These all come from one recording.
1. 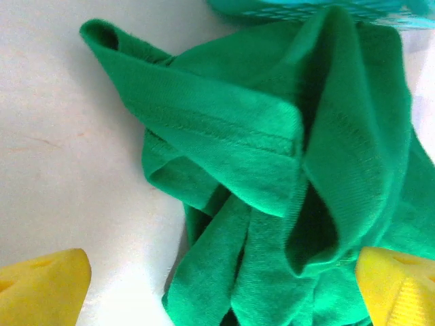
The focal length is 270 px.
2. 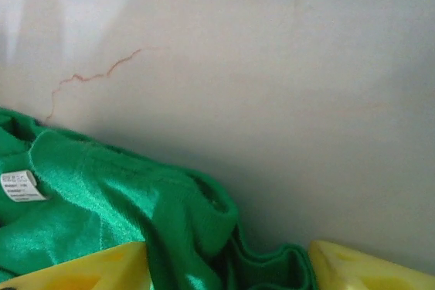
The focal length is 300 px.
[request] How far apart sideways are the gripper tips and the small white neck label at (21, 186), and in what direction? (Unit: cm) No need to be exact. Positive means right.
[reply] -11
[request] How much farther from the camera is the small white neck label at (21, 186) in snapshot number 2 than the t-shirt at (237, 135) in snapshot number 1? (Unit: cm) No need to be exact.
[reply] 6
